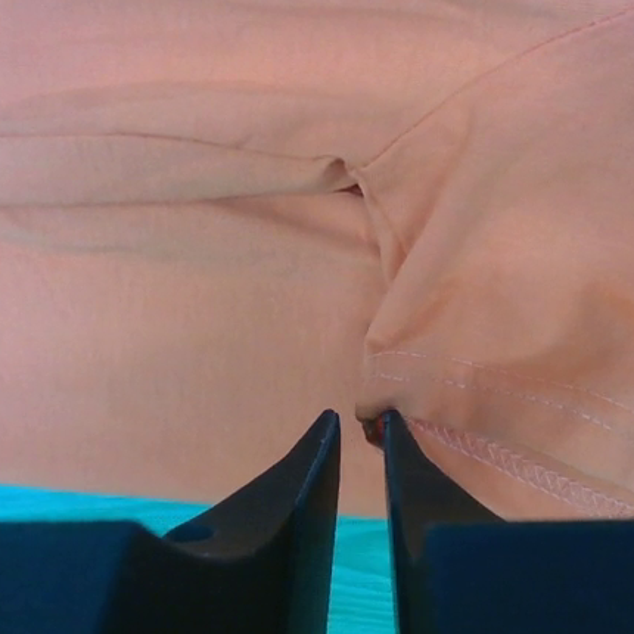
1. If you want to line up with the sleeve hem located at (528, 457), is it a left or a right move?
right
